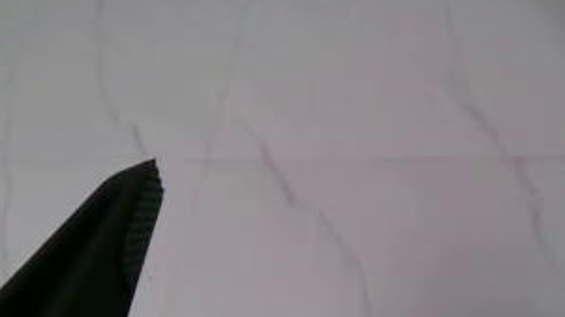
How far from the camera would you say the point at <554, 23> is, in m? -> 1.107 m
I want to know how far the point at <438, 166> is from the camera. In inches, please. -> 43.0 in
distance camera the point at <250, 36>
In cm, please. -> 146.1 cm
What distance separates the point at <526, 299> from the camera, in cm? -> 92.1 cm
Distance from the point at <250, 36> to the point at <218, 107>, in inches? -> 7.5 in
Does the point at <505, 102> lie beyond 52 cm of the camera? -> yep
